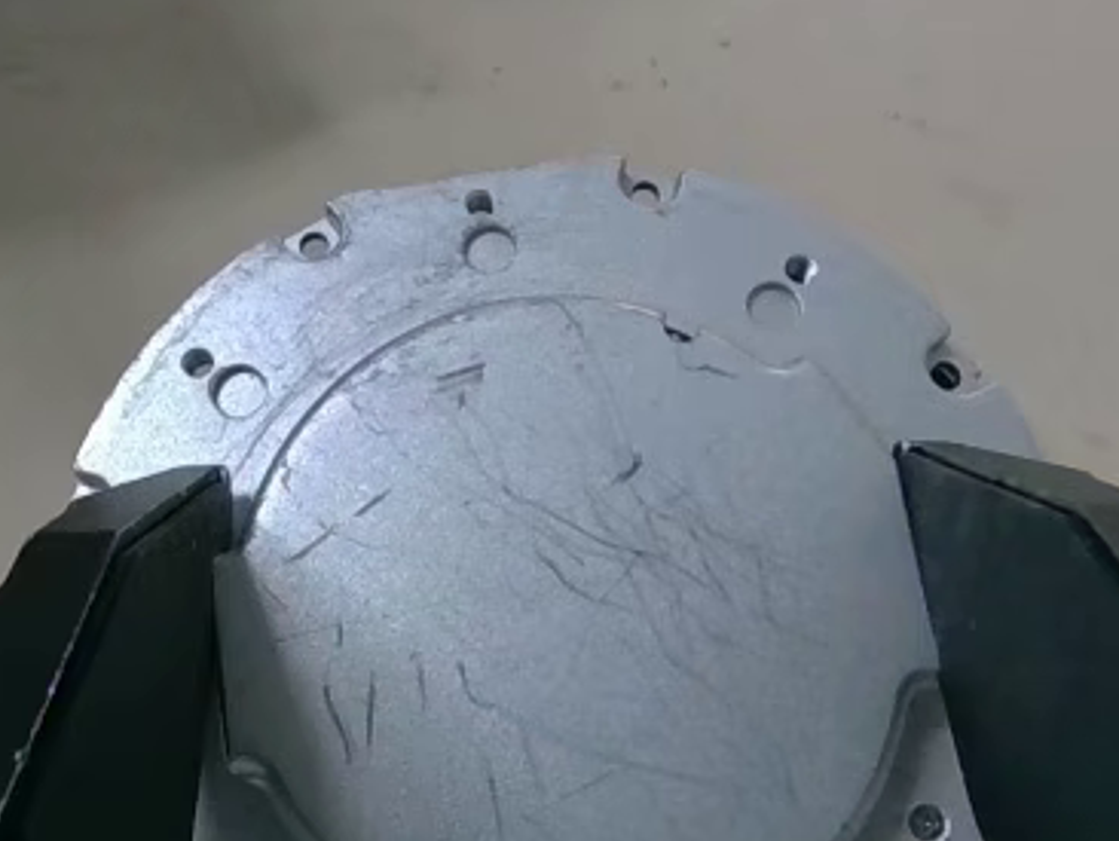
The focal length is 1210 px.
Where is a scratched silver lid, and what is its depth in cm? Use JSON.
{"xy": [576, 649], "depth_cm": 9.4}
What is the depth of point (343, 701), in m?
0.092
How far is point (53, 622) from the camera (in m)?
0.072
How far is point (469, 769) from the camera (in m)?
0.090
